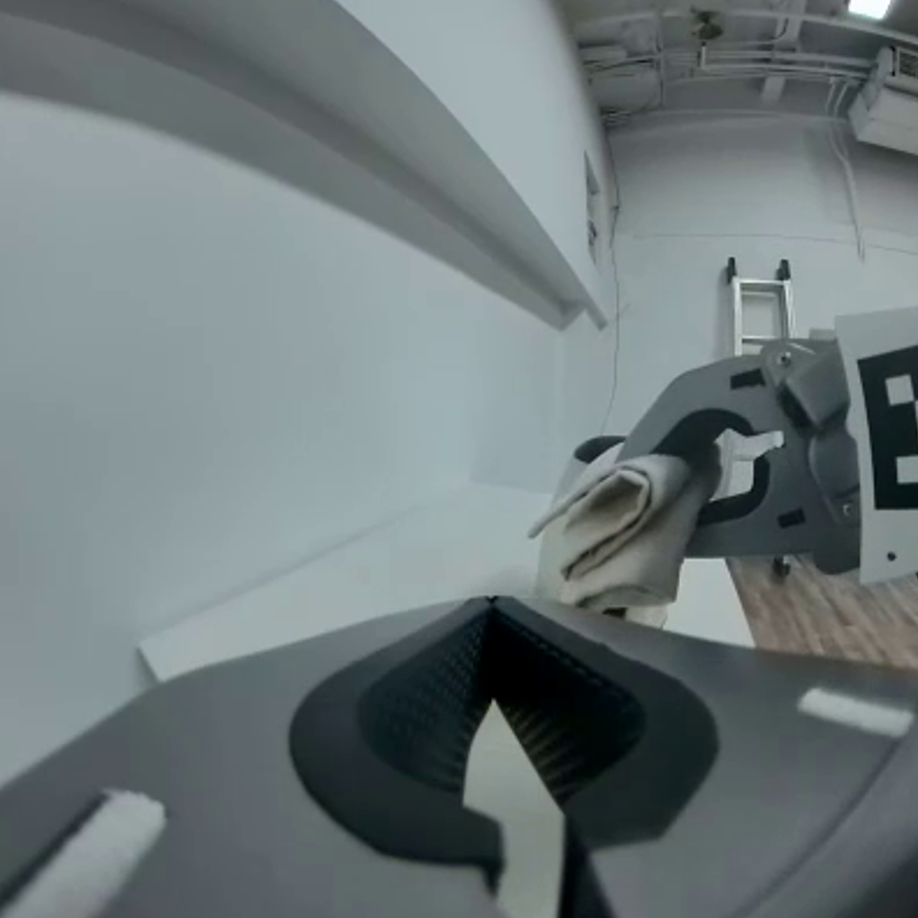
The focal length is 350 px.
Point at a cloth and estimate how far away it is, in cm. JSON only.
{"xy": [622, 522], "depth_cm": 14.6}
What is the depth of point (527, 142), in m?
0.70
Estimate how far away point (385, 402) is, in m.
0.61
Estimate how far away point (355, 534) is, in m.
0.57
